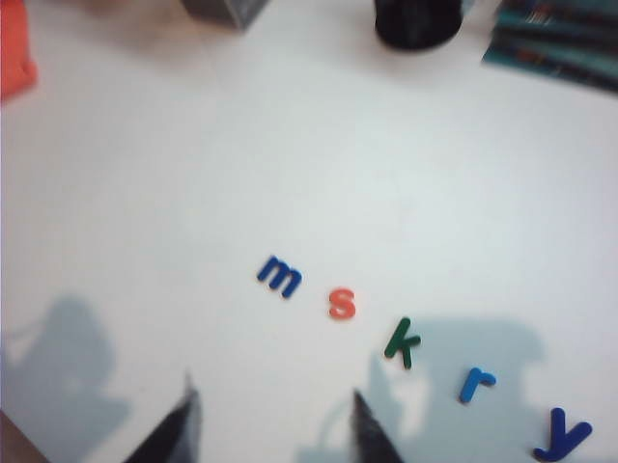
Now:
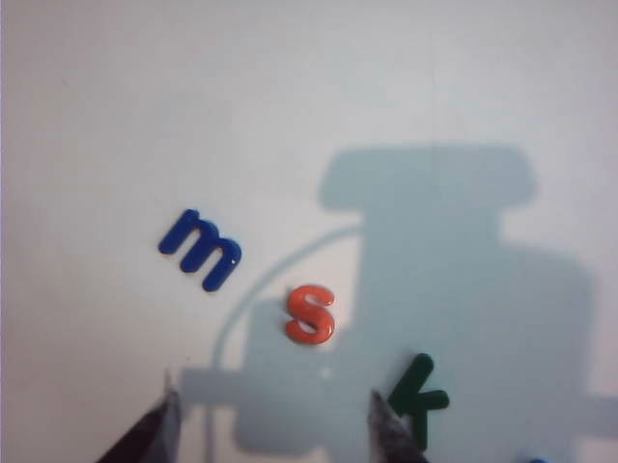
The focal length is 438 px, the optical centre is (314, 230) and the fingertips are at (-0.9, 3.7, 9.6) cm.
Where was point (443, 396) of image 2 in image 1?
[418, 337]
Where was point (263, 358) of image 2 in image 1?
[316, 330]
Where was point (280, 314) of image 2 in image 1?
[324, 306]
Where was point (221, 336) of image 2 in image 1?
[292, 321]
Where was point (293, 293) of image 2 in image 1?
[331, 293]
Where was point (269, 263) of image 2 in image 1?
[318, 279]
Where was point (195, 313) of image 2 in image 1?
[277, 311]
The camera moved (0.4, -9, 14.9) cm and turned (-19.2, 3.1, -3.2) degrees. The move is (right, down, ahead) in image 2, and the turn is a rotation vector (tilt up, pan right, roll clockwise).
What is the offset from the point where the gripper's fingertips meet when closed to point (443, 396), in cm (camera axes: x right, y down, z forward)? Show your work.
Match in image 1: (418, 337)
Lens distortion: small
Without the rotation = (418, 337) rotated by (19.2, -3.1, 3.2) degrees = (389, 193)
Parallax in y = 193 − 396 = -203 px
Pixels from centre = 193 − 230 = -37 px
Depth = (focal length × move down − pixels from centre × move ahead) ÷ parallax = (438 × (-9) − (-37) × 14.9) ÷ (-203) = (-3942 − (-551.3)) ÷ (-203) = -3390.7 ÷ (-203) = 16.7 cm
Right of the camera = (x − centre x) × depth ÷ focal length = (443 − 314) × 16.7 ÷ 438 = 4.9 cm
Down from the camera = (y − centre y) × depth ÷ focal length = (396 − 230) × 16.7 ÷ 438 = 6.3 cm
From the fingertips = (right, down, depth) − fingertips = (4.9, 6.3, 16.7) − (-0.9, 3.7, 9.6) = (5.8, 2.6, 7.1) cm
Between the fingers? no
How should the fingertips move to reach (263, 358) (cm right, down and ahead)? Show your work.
Match in image 1: (316, 330)
Lens distortion: small
Without the rotation = (316, 330) rotated by (19.2, -3.1, 3.2) degrees = (291, 181)
Parallax in y = 181 − 358 = -177 px
Pixels from centre = 181 − 230 = -49 px
Depth = (focal length × move down − pixels from centre × move ahead) ÷ parallax = (438 × (-9) − (-49) × 14.9) ÷ (-177) = (-3942 − (-730.1)) ÷ (-177) = -3211.9 ÷ (-177) = 18.1 cm
Right of the camera = (x − centre x) × depth ÷ focal length = (263 − 314) × 18.1 ÷ 438 = -2.1 cm
Down from the camera = (y − centre y) × depth ÷ focal length = (358 − 230) × 18.1 ÷ 438 = 5.3 cm
From the fingertips = (right, down, depth) − fingertips = (-2.1, 5.3, 18.1) − (-0.9, 3.7, 9.6) = (-1.2, 1.6, 8.5) cm
Between the fingers? no
